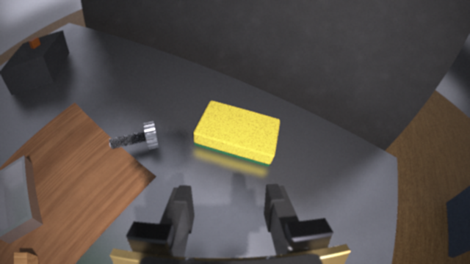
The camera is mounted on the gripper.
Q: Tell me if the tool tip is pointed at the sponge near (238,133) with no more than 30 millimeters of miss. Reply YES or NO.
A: YES
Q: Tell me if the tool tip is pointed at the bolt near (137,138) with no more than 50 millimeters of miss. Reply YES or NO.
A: NO
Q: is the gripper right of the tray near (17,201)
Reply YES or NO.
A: YES
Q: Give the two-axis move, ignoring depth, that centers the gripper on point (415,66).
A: Right 349 millimeters; up 121 millimeters
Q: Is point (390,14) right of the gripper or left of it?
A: Right
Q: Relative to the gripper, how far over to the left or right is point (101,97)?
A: Left 239 millimeters
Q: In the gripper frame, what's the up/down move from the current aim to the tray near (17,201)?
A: Down 65 millimeters
